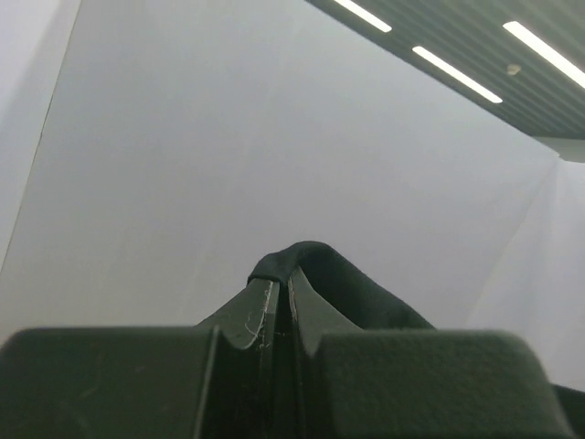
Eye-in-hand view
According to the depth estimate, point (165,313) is 86.1 cm from the camera.
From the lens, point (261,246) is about 87.9 cm away.
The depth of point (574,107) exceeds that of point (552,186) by 271.8 cm.
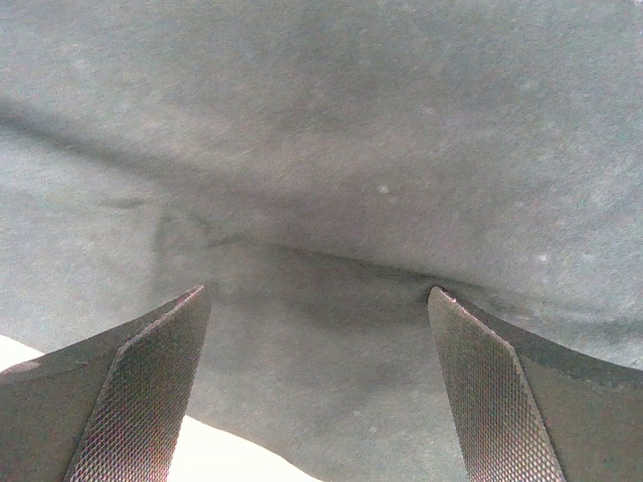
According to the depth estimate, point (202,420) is 20.3 cm from the camera.
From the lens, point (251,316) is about 17.1 cm away.
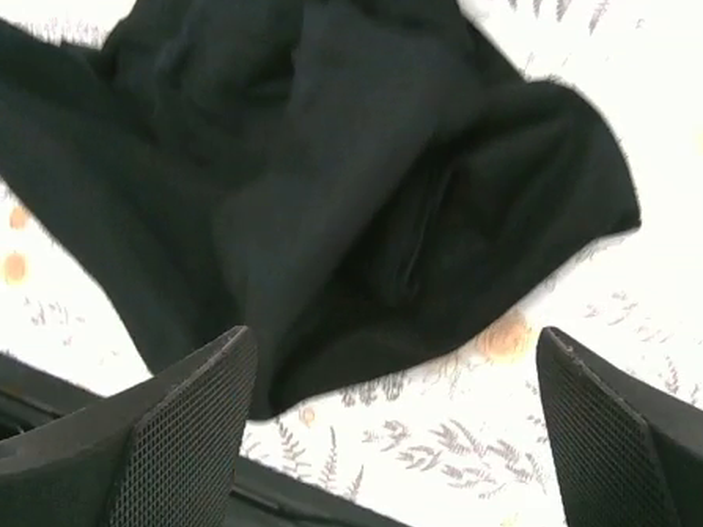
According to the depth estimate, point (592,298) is 30.3 cm from the camera.
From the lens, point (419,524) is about 33.6 cm away.
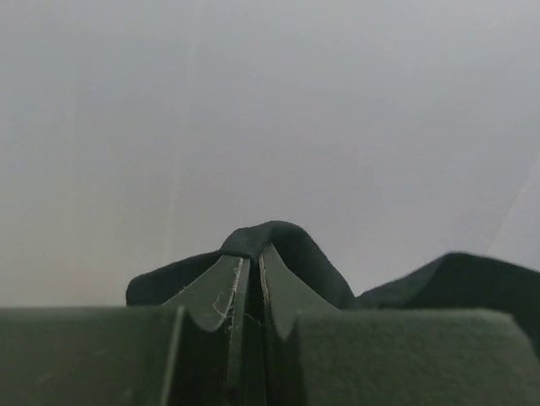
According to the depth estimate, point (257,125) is 73.7 cm from the camera.
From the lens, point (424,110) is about 80.5 cm away.
